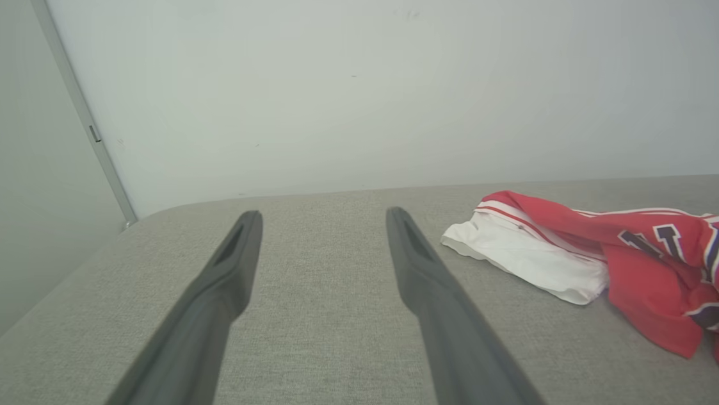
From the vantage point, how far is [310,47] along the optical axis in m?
0.556

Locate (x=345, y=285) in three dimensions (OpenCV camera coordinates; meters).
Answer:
(-0.014, 0.078, 0.296)

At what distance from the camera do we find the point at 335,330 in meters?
0.253

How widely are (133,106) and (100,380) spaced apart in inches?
22.51

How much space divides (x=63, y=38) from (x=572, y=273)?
87.9cm

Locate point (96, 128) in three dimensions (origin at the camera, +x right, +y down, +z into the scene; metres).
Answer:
(-0.561, -0.158, 0.619)

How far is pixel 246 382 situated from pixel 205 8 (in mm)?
594

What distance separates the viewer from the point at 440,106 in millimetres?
603

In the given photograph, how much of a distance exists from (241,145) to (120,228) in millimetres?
355

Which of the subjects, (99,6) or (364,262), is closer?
(364,262)

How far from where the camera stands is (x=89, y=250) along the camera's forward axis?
1.962 feet

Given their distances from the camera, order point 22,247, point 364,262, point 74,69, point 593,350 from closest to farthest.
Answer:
point 593,350
point 364,262
point 22,247
point 74,69

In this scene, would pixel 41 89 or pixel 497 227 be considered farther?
pixel 41 89

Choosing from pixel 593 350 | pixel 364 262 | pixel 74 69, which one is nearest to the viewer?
pixel 593 350

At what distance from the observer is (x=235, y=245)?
0.090 metres

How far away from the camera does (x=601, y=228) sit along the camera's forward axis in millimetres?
270

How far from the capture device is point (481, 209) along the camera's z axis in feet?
1.220

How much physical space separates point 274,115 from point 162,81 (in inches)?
8.95

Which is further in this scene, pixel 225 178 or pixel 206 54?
pixel 225 178

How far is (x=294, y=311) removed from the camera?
0.272m

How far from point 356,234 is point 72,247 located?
590 mm

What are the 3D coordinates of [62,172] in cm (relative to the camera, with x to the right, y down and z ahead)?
(-56.8, -5.7, 54.6)

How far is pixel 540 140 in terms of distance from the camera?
629mm
